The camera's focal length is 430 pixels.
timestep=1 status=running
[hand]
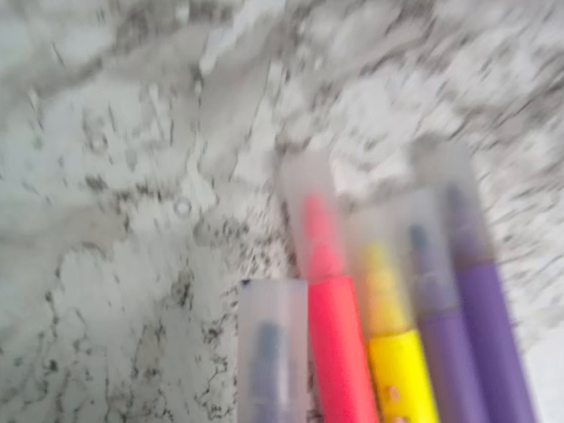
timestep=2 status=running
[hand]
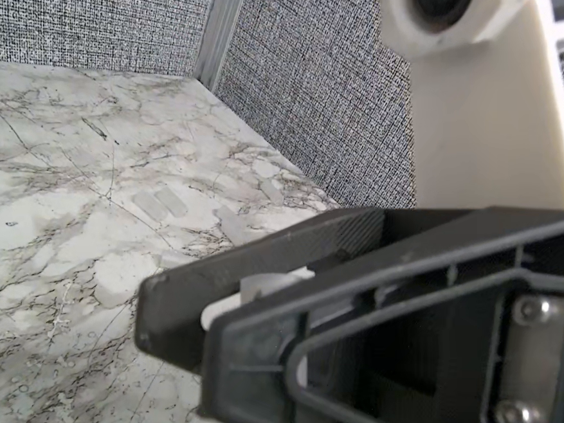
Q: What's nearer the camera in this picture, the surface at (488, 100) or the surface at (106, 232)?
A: surface at (488, 100)
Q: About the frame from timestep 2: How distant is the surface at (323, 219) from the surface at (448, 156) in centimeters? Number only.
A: 4.0
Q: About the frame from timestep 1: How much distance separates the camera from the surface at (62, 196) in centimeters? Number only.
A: 12.5
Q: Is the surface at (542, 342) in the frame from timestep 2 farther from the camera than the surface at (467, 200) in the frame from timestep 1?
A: No.
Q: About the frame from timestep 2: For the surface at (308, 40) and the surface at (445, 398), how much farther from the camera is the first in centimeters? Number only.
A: 66.9
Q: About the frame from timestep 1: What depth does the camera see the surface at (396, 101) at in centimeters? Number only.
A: 15.1
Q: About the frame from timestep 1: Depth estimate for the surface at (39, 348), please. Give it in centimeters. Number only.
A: 11.4
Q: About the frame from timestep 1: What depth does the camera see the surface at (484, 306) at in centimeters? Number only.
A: 13.1
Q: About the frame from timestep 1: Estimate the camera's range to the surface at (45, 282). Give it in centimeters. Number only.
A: 11.9
